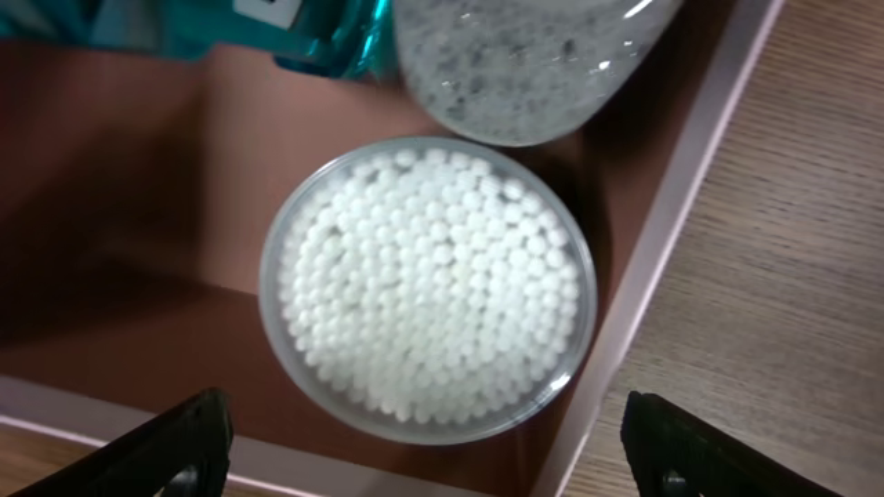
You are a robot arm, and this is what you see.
1. Which way to the box at x=160, y=151 from the tool tip, left or right?
A: left
B: right
A
2. Forward gap along the gripper's axis between gripper tips and the box at x=160, y=151?
A: 4.4 inches
B: 7.9 inches
A
3. To have my jaws aim straight at the box at x=160, y=151, which way in my camera view: up or down?
A: up
B: down
A
